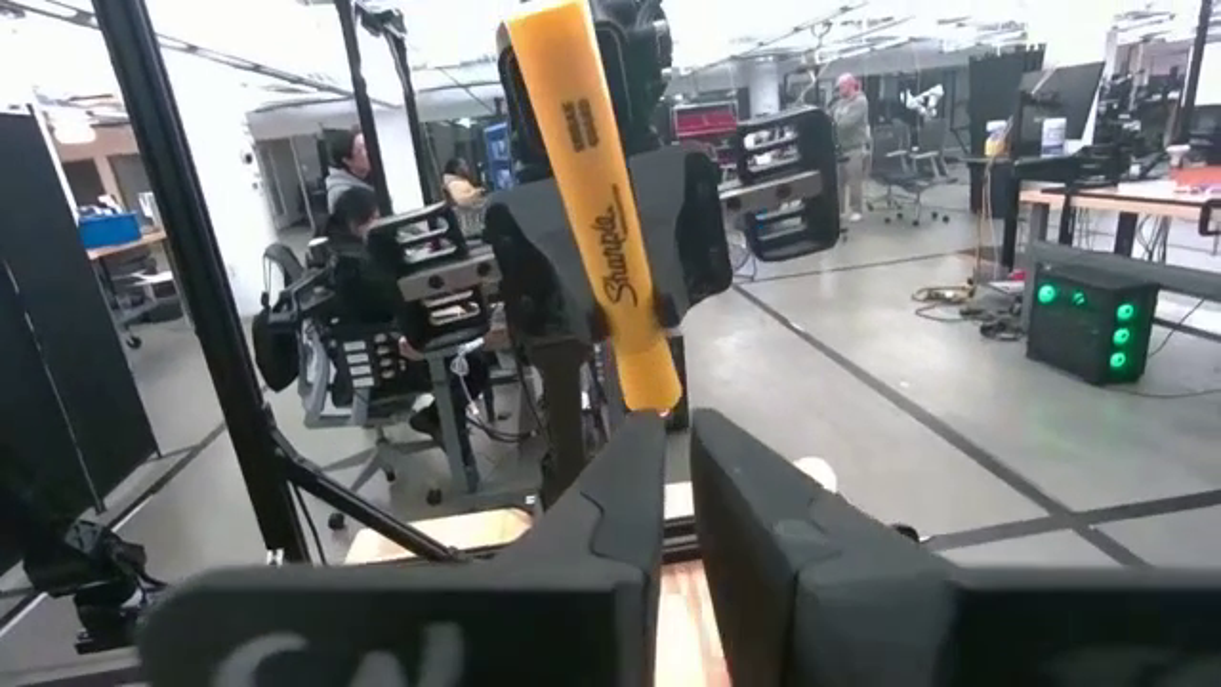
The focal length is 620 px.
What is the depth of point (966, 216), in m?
5.450
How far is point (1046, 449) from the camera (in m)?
2.584
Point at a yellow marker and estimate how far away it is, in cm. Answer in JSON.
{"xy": [554, 39], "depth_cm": 13.5}
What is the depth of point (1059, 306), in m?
3.248
